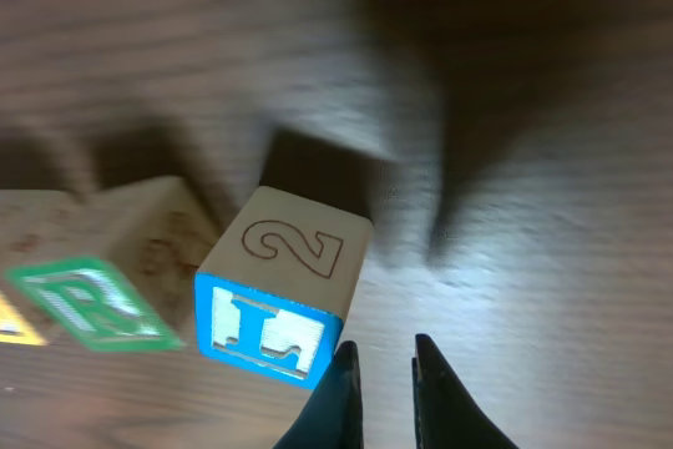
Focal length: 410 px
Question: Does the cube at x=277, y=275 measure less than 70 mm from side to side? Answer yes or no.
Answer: Yes

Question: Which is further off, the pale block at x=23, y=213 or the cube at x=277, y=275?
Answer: pale block

